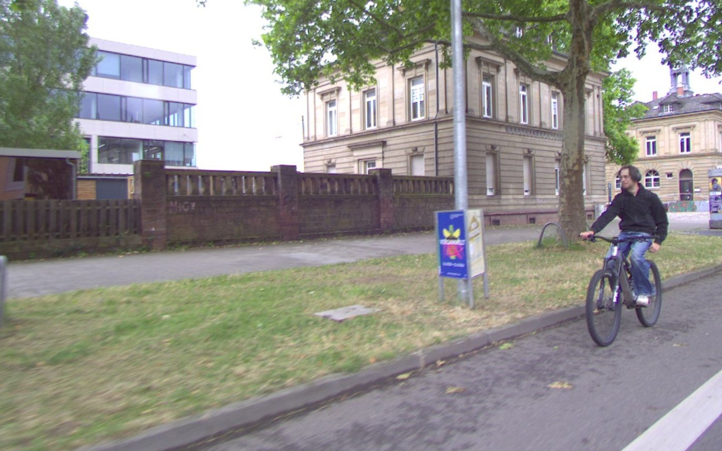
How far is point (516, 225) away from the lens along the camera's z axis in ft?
86.7

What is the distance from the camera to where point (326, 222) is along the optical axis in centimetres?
1891

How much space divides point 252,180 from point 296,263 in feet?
19.6

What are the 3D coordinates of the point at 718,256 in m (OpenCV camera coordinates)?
(8.51, 0.70, 12.40)

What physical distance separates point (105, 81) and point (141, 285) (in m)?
43.3

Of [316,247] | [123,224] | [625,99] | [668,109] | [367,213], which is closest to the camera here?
[123,224]

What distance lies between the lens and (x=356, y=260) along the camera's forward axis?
12.0 metres

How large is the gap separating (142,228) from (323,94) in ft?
64.6

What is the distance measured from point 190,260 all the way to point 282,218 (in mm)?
5302

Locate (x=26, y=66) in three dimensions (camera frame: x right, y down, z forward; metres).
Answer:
(-14.17, -6.50, 20.99)

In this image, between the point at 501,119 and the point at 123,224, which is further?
the point at 501,119

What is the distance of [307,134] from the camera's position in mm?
33424

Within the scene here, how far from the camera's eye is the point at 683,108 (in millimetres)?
54766

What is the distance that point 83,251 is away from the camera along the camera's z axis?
13.4 m

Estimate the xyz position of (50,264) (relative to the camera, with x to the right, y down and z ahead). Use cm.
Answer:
(-731, 89, 1197)

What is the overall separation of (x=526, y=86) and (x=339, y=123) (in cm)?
1107

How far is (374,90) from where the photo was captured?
94.5 ft

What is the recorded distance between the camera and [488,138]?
2561 cm

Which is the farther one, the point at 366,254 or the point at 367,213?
the point at 367,213

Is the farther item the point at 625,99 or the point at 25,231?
the point at 625,99

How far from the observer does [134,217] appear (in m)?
14.4

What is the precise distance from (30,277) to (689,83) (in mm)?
72660

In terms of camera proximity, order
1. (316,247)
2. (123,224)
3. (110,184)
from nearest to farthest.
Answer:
1. (123,224)
2. (316,247)
3. (110,184)
